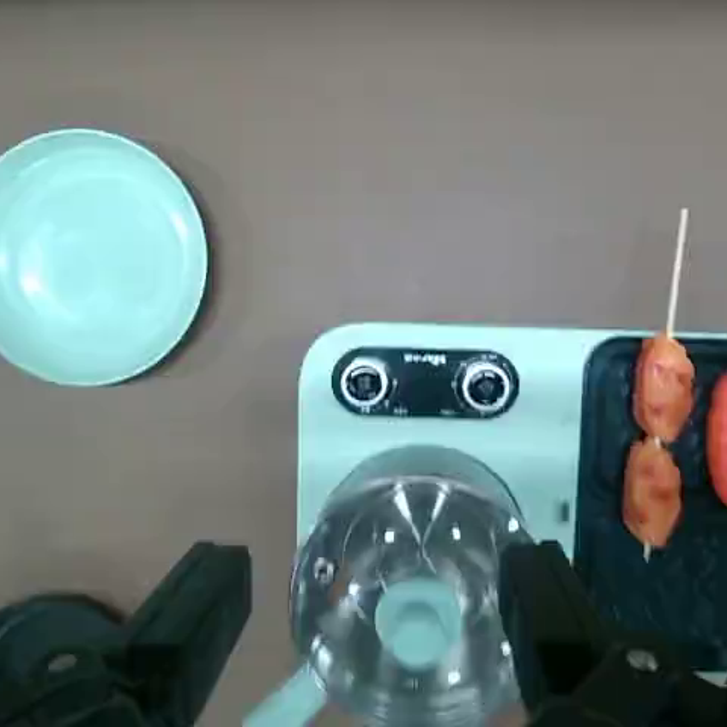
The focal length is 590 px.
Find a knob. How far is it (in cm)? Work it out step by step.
Pixel: (367, 374)
Endpoints: (340, 382), (388, 382)
Apparent span = 388 - 340 = 48 px
True span ~ 3.5 cm
Distance from the camera = focal length * true span / apparent span = 590 * 3.5 / 48 = 43.0 cm
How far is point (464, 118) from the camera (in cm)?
47.1
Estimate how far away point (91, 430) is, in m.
0.493
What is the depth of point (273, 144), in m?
0.475
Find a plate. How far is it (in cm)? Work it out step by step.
Pixel: (81, 243)
Endpoints: (81, 129), (81, 385)
Apparent span = 385 - 129 = 256 px
True span ~ 20.4 cm
Distance from the camera = focal length * true span / apparent span = 590 * 20.4 / 256 = 47.0 cm
